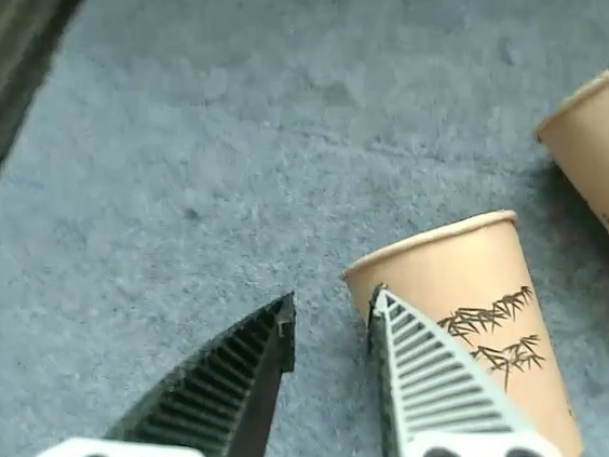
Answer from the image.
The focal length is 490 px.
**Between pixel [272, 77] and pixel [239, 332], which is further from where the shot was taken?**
Pixel [272, 77].

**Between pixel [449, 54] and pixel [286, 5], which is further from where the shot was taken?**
Pixel [286, 5].

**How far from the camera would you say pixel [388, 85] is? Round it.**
26 cm.

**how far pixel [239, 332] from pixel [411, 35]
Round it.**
21 cm.

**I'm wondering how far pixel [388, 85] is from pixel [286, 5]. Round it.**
9 cm.

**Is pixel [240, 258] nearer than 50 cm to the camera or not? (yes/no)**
Yes.

